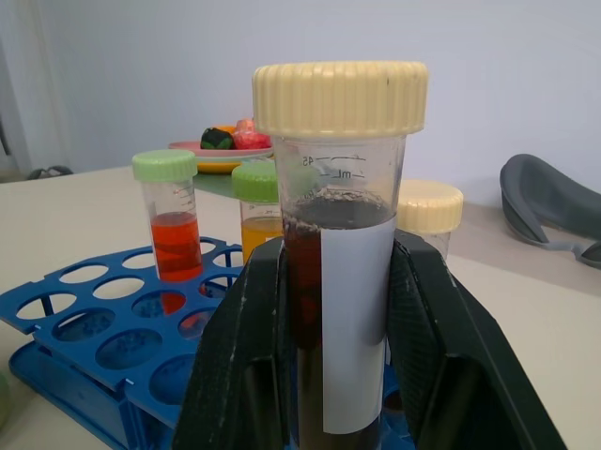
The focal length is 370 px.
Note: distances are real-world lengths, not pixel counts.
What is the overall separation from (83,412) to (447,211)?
0.18 m

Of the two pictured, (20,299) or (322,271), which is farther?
(20,299)

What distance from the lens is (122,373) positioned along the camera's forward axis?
146 millimetres

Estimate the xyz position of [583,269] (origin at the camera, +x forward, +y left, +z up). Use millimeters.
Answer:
(329, -258, -40)

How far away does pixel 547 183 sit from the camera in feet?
1.43

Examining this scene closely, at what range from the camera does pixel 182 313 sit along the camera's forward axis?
0.613ft

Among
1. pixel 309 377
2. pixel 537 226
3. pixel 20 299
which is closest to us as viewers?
pixel 309 377

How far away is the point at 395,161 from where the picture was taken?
7.3 cm

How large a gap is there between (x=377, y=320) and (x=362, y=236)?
0.02 metres

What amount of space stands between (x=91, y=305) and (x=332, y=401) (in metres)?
0.16

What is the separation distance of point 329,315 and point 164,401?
0.10 meters

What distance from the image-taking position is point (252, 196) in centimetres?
17.6

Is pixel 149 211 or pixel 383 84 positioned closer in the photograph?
pixel 383 84

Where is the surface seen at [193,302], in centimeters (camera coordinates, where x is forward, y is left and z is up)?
(19.9, 5.4, -4.1)

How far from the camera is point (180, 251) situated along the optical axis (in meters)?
0.22

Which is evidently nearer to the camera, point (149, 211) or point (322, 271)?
point (322, 271)

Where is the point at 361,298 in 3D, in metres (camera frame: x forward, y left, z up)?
(0.076, -0.013, -0.015)

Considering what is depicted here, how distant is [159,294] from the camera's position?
212 mm

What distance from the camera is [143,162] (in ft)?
0.66

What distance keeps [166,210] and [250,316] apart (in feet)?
0.54

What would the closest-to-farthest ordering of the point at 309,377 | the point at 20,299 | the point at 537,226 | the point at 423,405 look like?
the point at 423,405 < the point at 309,377 < the point at 20,299 < the point at 537,226

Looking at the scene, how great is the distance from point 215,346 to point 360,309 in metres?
0.03

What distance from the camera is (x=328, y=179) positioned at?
7.0 centimetres
